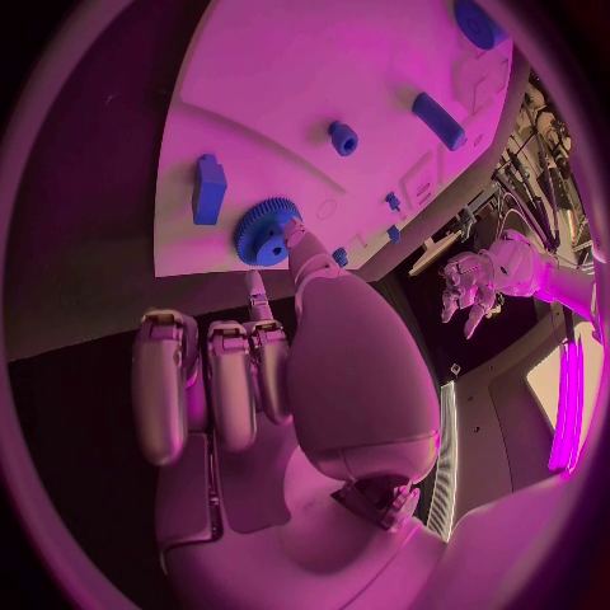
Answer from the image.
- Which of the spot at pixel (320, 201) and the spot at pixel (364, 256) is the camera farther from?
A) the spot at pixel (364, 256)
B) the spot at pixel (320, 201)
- A
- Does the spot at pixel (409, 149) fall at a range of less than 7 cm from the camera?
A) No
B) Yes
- A
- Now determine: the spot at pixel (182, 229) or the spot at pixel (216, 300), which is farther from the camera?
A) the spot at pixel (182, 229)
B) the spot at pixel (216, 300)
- B
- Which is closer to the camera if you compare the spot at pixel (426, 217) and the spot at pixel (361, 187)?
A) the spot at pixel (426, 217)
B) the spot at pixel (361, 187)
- B
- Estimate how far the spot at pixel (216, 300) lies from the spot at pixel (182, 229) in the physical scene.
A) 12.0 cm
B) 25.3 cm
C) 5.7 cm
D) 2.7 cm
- A
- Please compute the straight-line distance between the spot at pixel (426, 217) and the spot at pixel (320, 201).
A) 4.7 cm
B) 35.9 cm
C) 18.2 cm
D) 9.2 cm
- B
